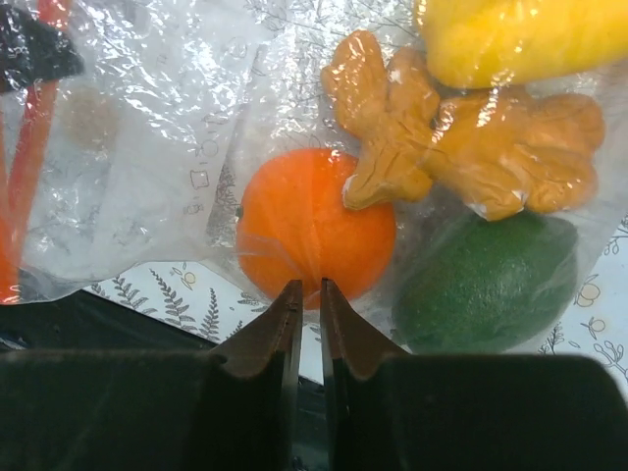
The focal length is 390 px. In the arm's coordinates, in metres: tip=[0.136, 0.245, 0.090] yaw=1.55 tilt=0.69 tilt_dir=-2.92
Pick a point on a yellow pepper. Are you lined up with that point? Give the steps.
Yellow pepper: pixel (485, 43)
Spot straight below the gripper: (316, 281)
Offset right in the image ≈ 0.062 m
Offset up in the image ≈ 0.091 m
Image right, in the arm's axes = (cos(yaw), sin(yaw)) = (cos(1.55), sin(1.55)) = (0.021, 1.000)
Image up, in the arm's axes = (-sin(yaw), cos(yaw)) = (-1.000, 0.021)
Move = offset right * image right + offset up * image up = 0.062 * (0.021, 1.000) + 0.091 * (-1.000, 0.021) = (-0.090, 0.064) m
New position = tip + move = (0.136, 0.245) + (-0.090, 0.064) = (0.046, 0.309) m
Distance to move = sqrt((-0.090)^2 + 0.064^2) = 0.110 m
Lined up (within 0.02 m)? 0.110 >= 0.02, so no
